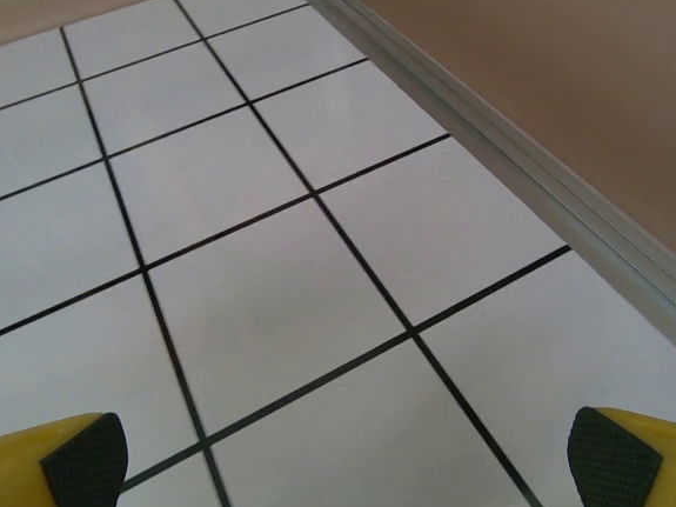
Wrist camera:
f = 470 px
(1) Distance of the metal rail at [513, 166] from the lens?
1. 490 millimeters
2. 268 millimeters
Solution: 2
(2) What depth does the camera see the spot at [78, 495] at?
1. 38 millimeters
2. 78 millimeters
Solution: 2
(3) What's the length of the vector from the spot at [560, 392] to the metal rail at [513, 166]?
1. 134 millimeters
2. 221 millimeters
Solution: 1
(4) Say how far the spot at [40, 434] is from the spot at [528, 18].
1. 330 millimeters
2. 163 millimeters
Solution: 1
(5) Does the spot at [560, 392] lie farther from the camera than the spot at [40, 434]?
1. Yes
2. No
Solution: 1
